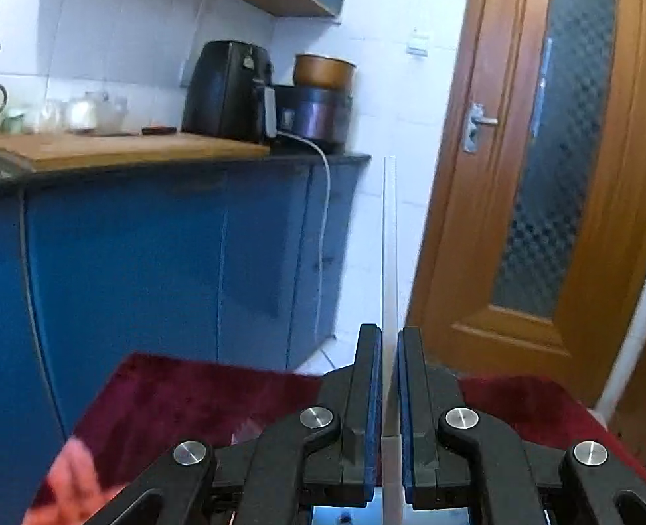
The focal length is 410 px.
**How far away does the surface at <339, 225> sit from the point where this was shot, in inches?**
59 in.

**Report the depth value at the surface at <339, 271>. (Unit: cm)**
164 cm.

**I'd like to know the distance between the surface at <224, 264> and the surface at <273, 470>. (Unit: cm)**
89 cm.

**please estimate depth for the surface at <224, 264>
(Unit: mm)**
930 mm.

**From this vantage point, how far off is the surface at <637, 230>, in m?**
1.13 m.

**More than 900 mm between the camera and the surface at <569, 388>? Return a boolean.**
True

